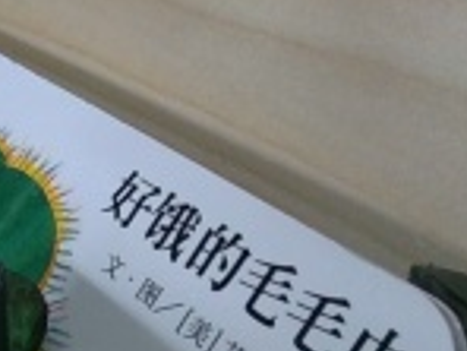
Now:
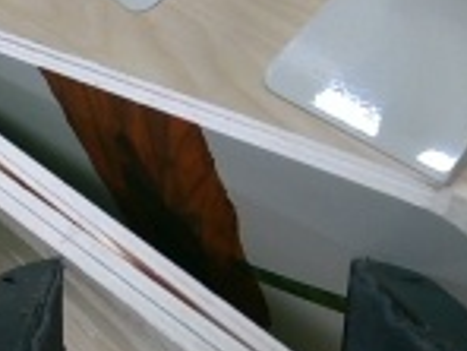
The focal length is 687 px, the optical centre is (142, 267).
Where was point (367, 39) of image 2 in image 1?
out of view
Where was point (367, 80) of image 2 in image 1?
out of view
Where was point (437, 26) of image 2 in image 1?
out of view
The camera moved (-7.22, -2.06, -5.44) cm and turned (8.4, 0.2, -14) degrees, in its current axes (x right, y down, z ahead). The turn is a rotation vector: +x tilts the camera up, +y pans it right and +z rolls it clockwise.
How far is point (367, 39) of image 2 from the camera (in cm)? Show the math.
Match in image 1: out of view, so can't triangulate
Depth by eye ≈ 25.0 cm
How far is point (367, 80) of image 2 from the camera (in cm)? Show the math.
Match in image 1: out of view, so can't triangulate
Depth by eye ≈ 24.3 cm
